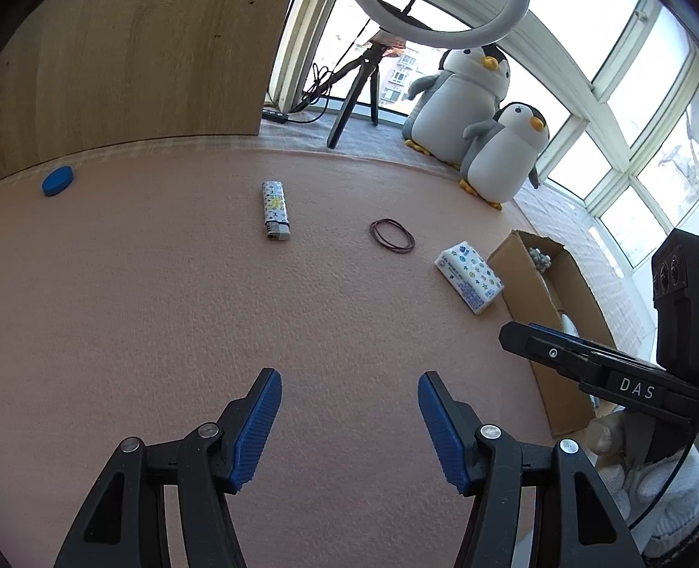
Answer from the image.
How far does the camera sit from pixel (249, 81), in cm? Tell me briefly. Looks like 30.4cm.
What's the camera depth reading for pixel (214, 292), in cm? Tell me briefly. That's 21.0cm.
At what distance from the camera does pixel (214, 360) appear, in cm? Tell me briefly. Approximately 18.0cm.
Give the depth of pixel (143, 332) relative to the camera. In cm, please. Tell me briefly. Estimated at 17.0cm.
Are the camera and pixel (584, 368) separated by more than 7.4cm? yes
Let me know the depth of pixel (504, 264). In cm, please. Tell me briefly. 32.9cm, roughly.
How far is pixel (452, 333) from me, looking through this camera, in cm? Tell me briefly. It's 26.7cm away.
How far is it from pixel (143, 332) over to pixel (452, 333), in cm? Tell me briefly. Just about 27.4cm.
